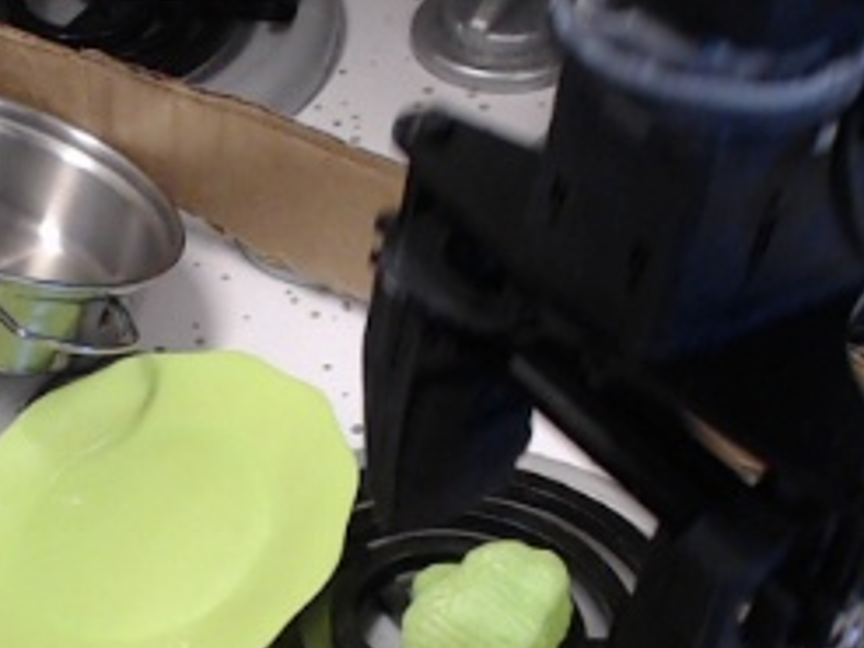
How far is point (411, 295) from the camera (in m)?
0.32
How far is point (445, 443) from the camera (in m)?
0.34
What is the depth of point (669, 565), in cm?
28.2
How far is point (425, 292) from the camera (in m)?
0.32
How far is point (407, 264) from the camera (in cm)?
31.8
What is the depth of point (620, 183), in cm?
27.1
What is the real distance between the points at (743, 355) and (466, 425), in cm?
6.4
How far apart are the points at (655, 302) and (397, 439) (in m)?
0.07
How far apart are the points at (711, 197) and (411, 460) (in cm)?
8.6
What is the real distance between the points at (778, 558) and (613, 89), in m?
0.07
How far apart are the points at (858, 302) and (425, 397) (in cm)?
6.7
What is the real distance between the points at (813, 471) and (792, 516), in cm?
1.1
